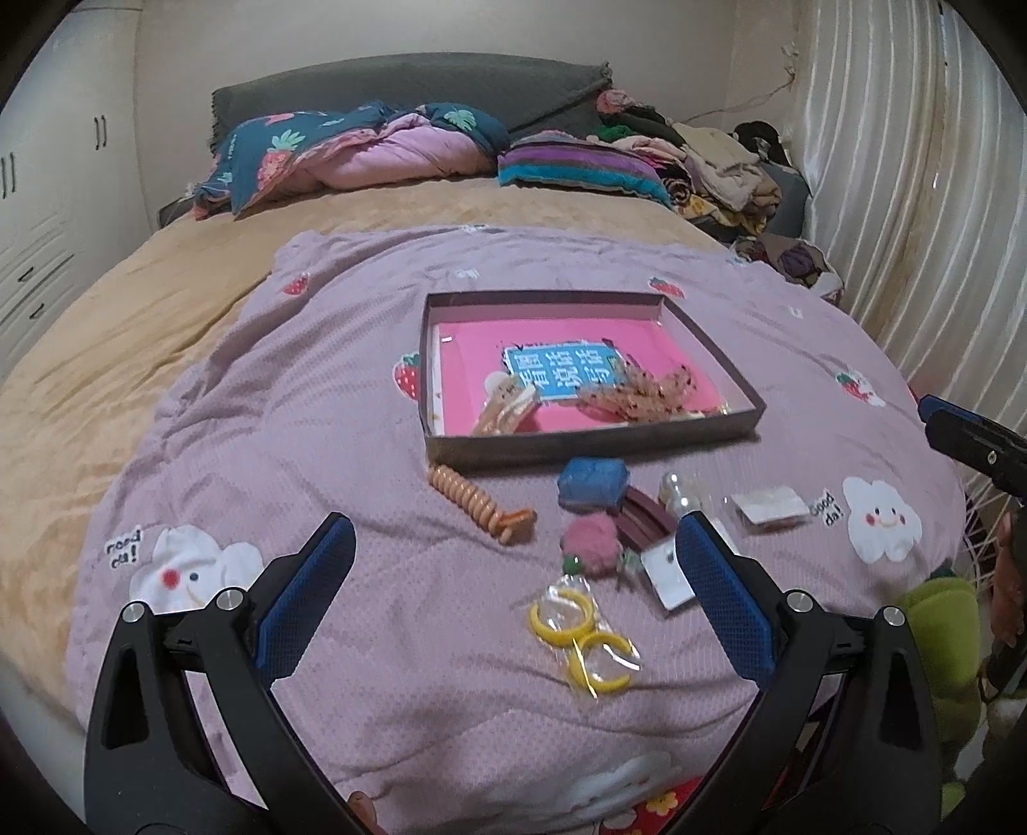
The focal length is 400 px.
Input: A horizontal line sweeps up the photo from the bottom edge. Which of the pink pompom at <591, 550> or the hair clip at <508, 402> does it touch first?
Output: the pink pompom
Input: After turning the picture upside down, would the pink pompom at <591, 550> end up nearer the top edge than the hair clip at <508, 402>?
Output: yes
